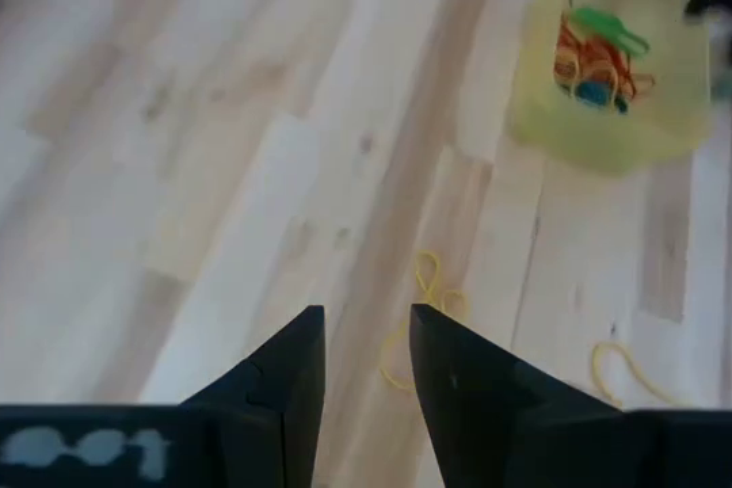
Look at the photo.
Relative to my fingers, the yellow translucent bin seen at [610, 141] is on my right.
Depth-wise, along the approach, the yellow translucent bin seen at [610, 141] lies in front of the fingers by 24 centimetres.
